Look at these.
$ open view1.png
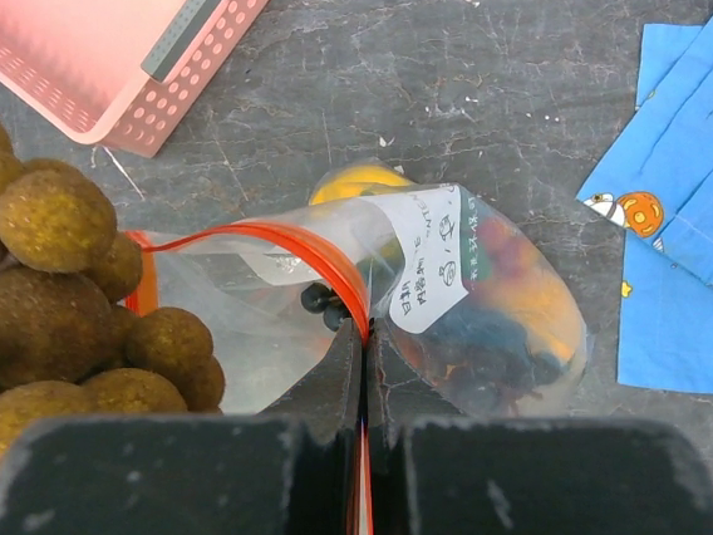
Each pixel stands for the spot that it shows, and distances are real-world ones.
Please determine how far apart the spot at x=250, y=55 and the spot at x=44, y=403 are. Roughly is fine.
15 inches
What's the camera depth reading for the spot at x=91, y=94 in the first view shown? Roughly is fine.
16 inches
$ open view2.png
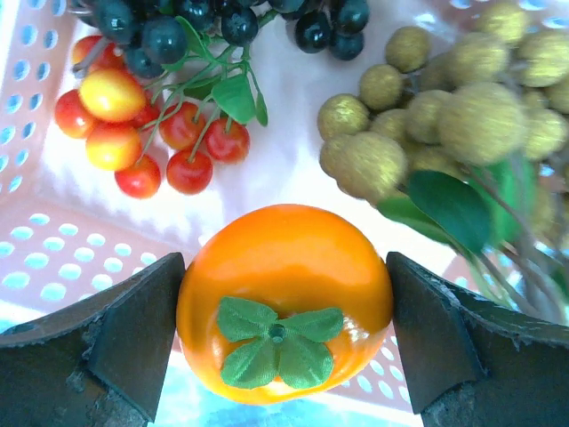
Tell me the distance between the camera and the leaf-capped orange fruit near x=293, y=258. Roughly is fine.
4 inches
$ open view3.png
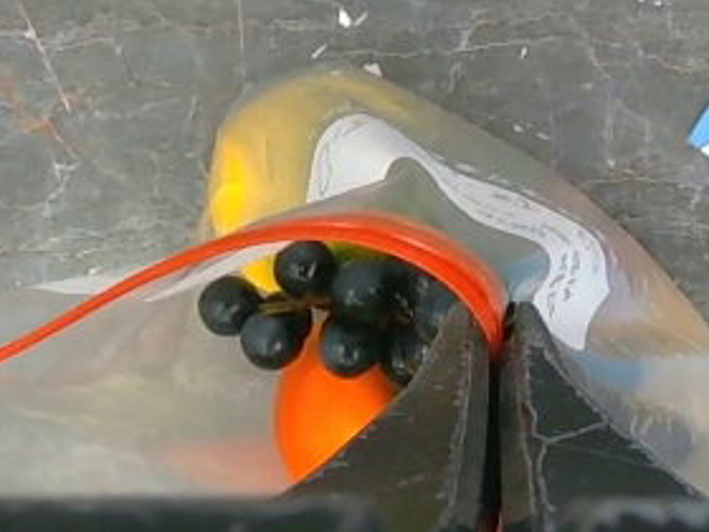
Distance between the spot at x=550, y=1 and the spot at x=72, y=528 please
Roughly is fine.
16 inches
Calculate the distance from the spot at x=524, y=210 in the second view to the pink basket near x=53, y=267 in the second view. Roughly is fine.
8 inches
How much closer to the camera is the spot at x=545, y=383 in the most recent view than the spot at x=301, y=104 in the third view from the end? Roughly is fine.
11 inches
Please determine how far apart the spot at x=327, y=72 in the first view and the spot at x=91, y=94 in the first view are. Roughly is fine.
8 inches
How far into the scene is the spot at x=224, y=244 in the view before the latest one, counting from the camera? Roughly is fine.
4 inches
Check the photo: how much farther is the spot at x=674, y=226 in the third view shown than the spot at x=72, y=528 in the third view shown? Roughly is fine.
14 inches
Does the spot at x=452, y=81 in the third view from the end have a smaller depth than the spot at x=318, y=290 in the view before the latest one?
No
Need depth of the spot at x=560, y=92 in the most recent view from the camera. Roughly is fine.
16 inches
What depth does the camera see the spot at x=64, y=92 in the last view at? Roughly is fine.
16 inches
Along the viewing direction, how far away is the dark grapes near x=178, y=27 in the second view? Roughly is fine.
5 inches
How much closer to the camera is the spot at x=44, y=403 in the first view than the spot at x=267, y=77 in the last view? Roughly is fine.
13 inches
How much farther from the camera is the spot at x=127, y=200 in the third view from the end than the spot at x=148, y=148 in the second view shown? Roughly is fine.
9 inches
